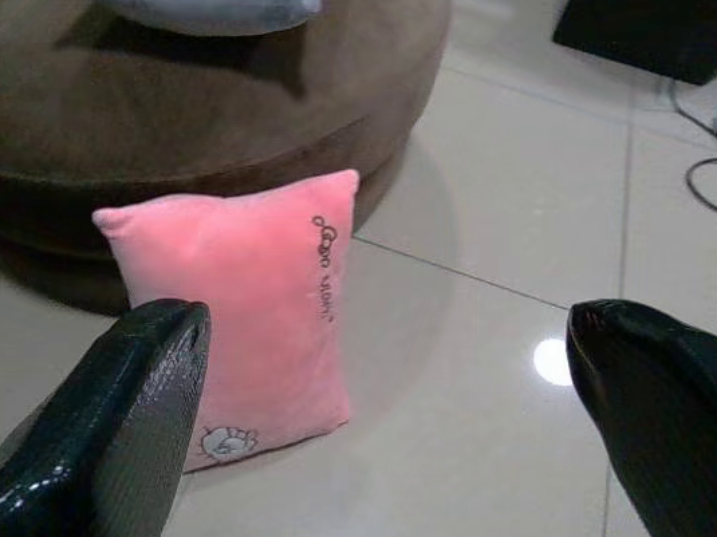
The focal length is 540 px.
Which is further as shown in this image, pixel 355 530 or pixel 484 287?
pixel 484 287

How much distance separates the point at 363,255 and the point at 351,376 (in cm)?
22.1

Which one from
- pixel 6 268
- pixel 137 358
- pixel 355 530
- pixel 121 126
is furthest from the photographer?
pixel 6 268

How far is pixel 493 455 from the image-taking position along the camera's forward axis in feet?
2.585

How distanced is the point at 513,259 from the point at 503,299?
0.090 metres

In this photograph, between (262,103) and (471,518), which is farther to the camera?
(471,518)

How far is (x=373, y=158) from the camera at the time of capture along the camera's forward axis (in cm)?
76.4

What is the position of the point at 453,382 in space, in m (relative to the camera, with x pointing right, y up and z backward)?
(0.147, -0.178, -0.842)

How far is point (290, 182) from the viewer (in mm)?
650

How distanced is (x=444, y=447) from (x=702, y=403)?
761 millimetres

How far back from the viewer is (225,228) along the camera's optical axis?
0.569 meters

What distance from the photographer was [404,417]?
0.801 meters

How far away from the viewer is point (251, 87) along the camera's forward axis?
59.5 centimetres

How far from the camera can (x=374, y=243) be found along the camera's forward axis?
37.53 inches

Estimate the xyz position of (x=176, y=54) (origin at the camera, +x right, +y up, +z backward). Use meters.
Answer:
(-0.201, 0.236, -0.590)

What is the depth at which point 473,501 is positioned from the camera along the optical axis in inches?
29.46

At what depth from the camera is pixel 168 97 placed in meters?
0.575

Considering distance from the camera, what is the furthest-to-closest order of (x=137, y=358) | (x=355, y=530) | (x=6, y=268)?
(x=6, y=268) > (x=355, y=530) > (x=137, y=358)

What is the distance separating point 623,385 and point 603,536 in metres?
0.805

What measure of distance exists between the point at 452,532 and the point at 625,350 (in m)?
0.730

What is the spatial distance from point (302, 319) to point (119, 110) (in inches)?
11.80

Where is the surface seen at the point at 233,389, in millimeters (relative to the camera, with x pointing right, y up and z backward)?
(-147, -143, -632)

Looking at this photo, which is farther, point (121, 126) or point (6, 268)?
point (6, 268)
